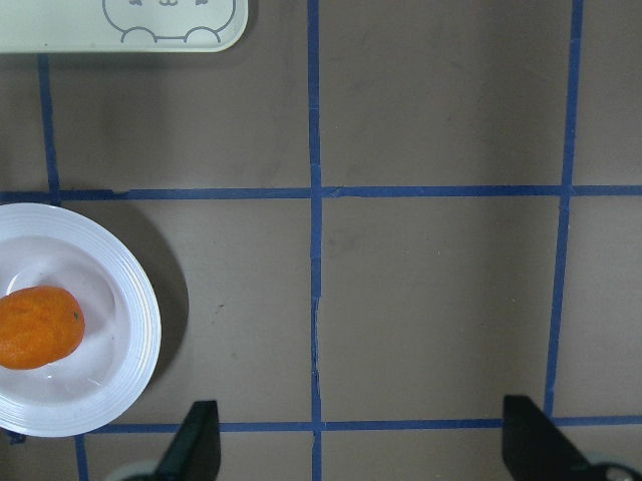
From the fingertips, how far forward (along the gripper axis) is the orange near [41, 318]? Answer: About 0.234 metres.
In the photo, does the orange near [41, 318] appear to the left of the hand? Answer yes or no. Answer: Yes.
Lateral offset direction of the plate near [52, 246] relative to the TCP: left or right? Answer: Left.
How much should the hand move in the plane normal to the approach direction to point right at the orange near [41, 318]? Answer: Left: 0.253 metres; down: 0.035 metres.
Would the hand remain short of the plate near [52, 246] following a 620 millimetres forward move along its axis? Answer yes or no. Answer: No.
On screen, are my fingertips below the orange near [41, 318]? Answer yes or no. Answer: Yes.
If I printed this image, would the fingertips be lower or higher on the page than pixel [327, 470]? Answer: Higher.
